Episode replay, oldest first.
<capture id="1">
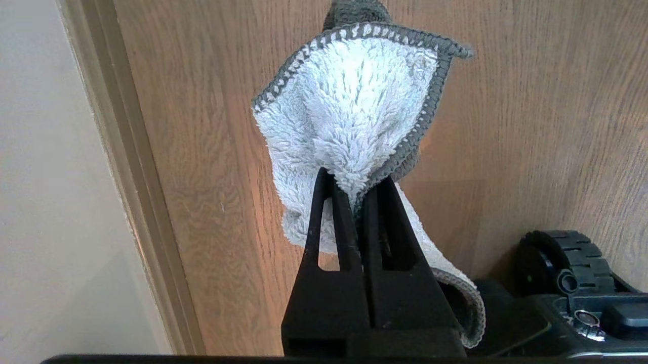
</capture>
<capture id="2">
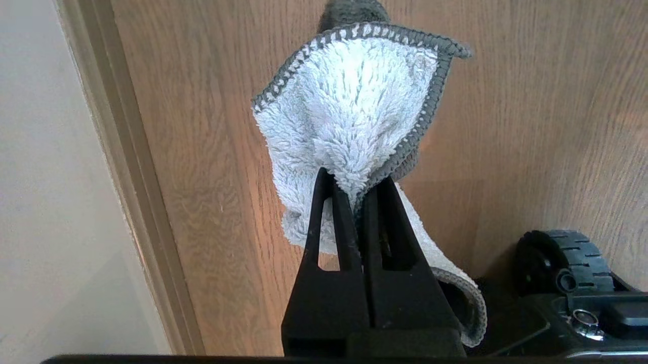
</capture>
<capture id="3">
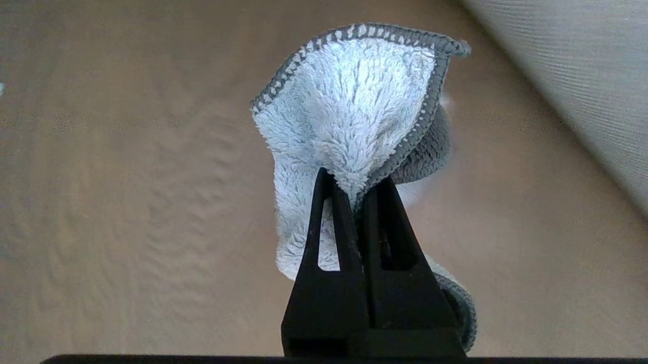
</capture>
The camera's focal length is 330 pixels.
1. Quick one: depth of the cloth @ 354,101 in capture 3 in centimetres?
9.7
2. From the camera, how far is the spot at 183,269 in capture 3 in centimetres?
25.6
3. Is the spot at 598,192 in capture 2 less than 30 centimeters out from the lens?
Nope.
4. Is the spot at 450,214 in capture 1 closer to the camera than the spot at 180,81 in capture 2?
Nope.
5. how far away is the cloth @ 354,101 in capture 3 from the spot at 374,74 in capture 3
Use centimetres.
1.0
